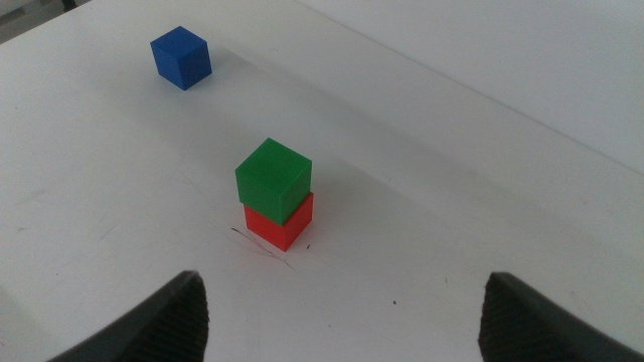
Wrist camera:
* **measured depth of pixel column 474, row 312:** 0.453 m
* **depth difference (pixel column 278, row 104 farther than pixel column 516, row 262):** 0.111 m
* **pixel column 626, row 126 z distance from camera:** 0.549 m
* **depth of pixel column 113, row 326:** 0.086 m
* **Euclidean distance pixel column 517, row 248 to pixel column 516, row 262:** 0.018 m
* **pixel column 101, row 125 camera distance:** 0.563 m
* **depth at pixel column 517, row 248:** 0.499 m
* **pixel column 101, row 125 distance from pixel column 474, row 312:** 0.480 m
